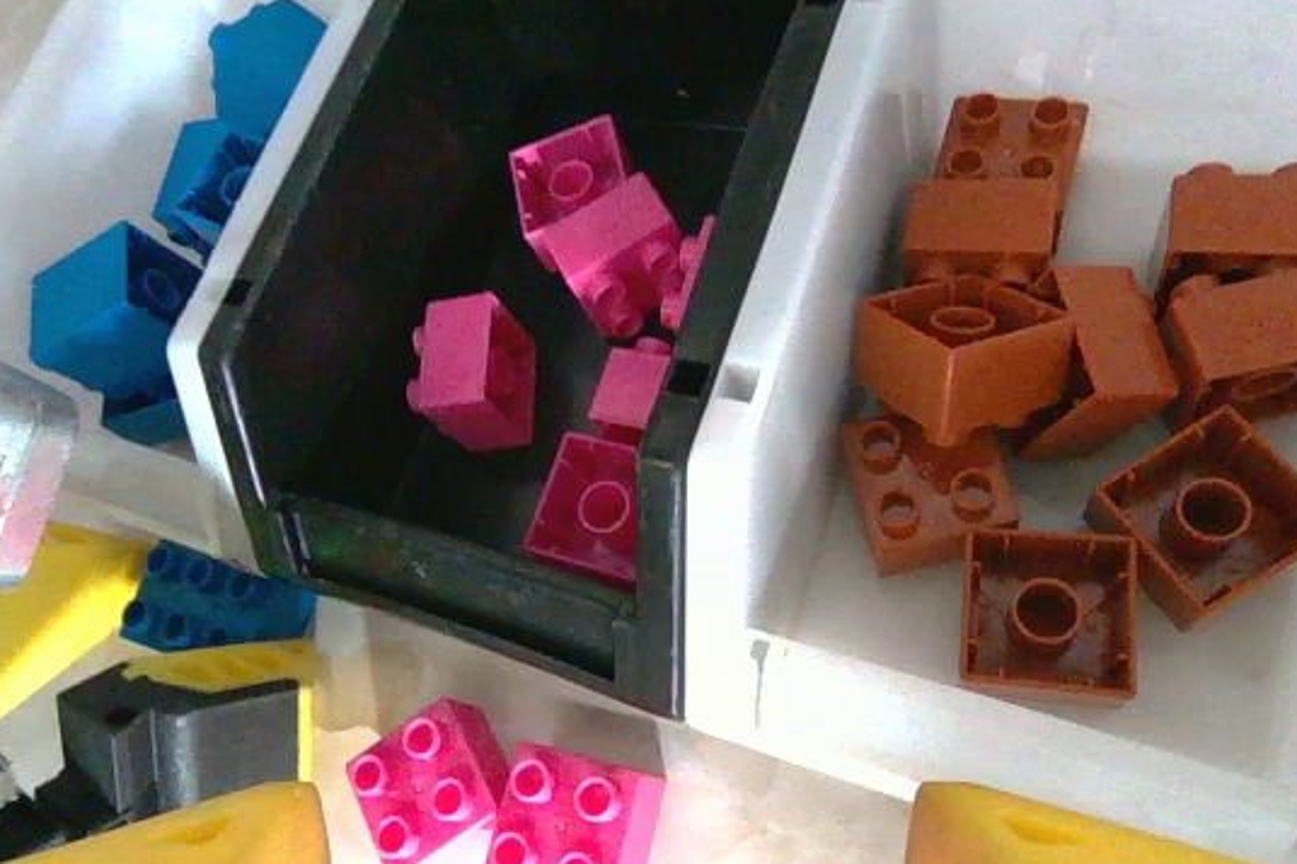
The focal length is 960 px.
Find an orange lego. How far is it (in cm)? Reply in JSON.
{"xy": [920, 492], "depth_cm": 20.7}
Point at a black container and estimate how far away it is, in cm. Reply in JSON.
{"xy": [540, 8], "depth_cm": 26.2}
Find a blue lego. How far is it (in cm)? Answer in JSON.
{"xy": [202, 601], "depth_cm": 26.3}
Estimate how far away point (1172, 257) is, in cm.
19.7
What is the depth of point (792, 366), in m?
0.174
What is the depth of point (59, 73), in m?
0.284
